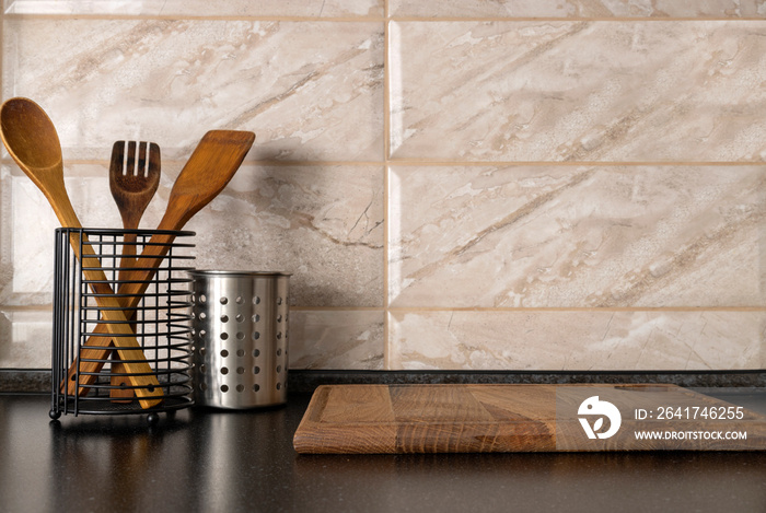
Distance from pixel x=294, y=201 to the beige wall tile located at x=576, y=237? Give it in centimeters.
30.5
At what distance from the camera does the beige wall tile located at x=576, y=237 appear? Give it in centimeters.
103.3
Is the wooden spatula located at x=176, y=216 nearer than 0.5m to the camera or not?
no
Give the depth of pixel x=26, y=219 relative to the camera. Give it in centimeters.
103.0
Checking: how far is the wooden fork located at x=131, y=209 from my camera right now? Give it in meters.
0.964
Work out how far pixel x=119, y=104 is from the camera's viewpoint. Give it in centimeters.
103.7
